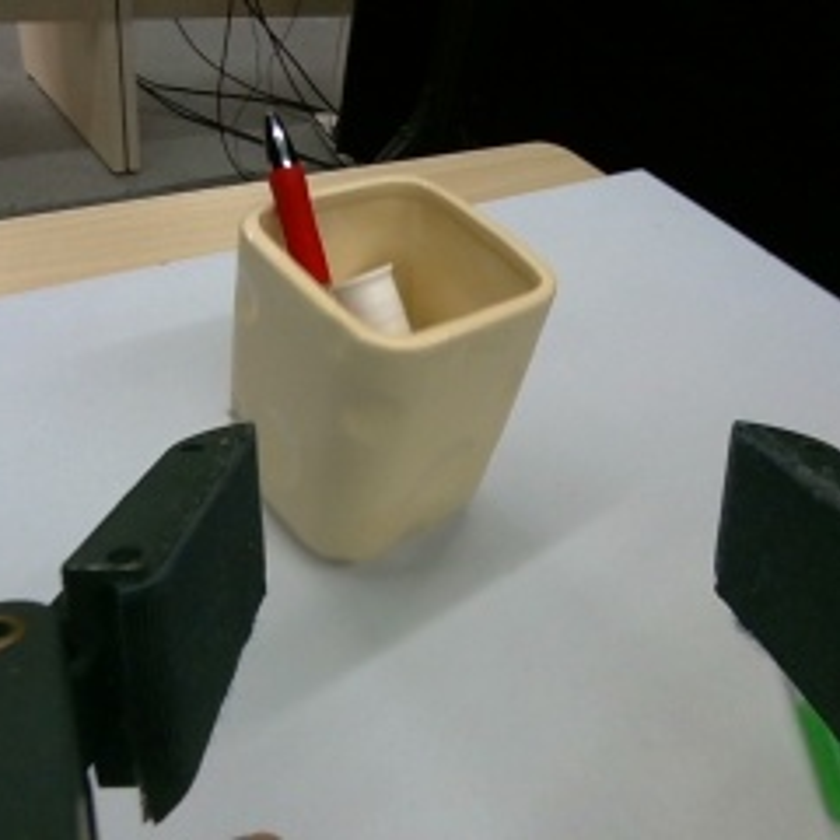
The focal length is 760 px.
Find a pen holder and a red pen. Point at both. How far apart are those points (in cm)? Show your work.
Pen holder: at (376, 411), depth ≈ 22.2 cm
Red pen: at (288, 176), depth ≈ 22.6 cm
Offset across the image ≈ 7.5 cm
Depth offset = 22.6 − 22.2 = 0.4 cm
Straight-line distance = √(offset across the image² + depth offset²) = √(7.5² + 0.4²) = 7.5 cm
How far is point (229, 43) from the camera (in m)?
2.133
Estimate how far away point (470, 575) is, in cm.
29.5
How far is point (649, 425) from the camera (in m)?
0.384
